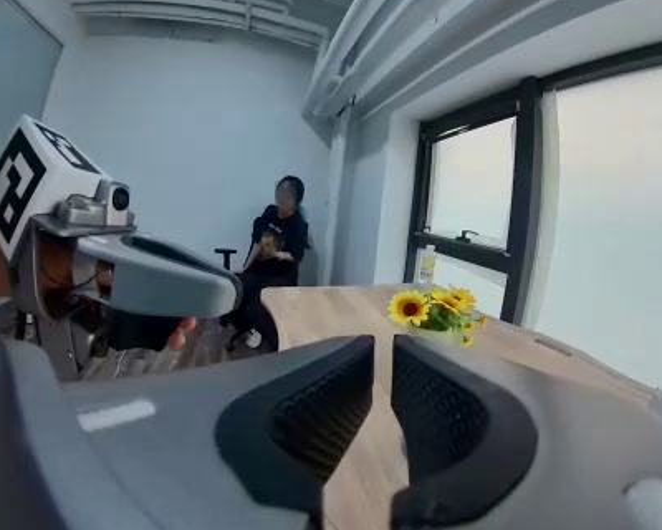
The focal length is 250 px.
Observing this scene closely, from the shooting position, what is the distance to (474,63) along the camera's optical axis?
29.45 inches

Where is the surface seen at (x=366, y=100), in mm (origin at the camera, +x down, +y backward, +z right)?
(-1394, -1815, 261)

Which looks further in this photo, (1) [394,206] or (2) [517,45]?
(1) [394,206]

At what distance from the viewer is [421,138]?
154.9cm

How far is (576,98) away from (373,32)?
47.36 inches

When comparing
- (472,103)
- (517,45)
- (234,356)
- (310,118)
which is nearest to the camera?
(517,45)

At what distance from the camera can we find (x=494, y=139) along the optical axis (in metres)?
1.009

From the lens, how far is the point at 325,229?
263.8 cm

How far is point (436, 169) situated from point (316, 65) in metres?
1.658

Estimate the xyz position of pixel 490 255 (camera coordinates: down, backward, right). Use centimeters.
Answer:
(-1.9, -108.1, 78.3)

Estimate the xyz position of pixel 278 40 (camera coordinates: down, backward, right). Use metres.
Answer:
(-2.348, -2.057, -0.690)

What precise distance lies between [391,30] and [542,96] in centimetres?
81.3

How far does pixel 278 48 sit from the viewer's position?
208.8 centimetres

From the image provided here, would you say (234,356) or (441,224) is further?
(234,356)

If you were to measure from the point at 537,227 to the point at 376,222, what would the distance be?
105.9cm

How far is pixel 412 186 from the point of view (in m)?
1.641

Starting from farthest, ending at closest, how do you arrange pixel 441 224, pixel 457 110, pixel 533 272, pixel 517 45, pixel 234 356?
pixel 234 356 → pixel 441 224 → pixel 457 110 → pixel 533 272 → pixel 517 45

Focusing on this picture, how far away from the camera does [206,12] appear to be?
1.566 meters

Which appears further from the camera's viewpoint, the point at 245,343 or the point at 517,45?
the point at 245,343

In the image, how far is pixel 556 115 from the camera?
647 mm

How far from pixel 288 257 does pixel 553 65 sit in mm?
1918

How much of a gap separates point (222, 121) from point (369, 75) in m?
1.624

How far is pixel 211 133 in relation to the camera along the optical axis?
7.249 ft
